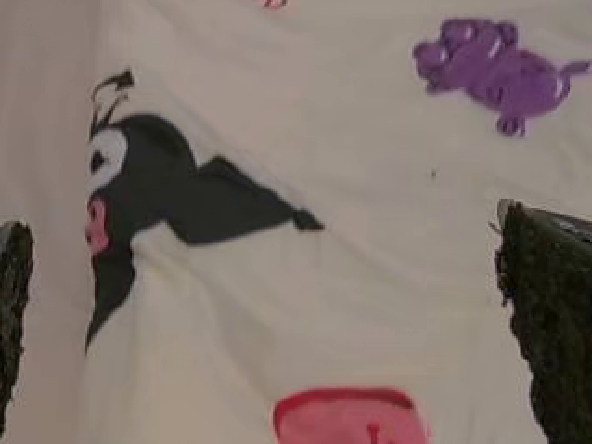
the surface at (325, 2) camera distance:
0.608 m
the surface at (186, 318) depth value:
0.397 m
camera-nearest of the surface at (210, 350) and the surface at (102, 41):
the surface at (210, 350)
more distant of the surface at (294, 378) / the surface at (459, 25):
the surface at (459, 25)
